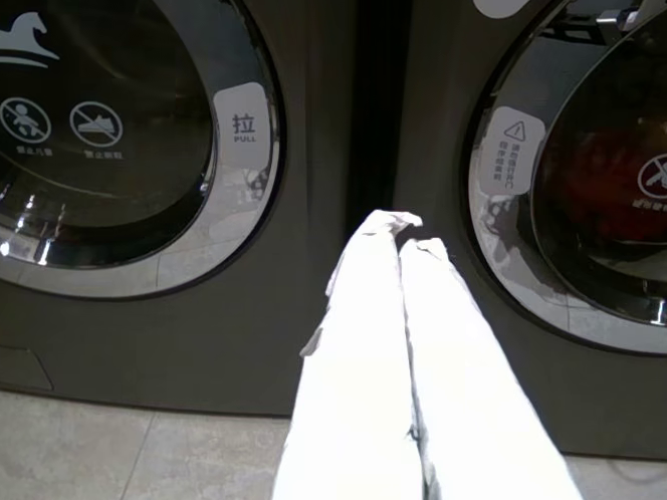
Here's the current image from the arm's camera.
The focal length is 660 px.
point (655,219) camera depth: 71.6 centimetres.
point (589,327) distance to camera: 82.0 centimetres.
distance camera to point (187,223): 79.5 centimetres.
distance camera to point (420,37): 61.7 centimetres.
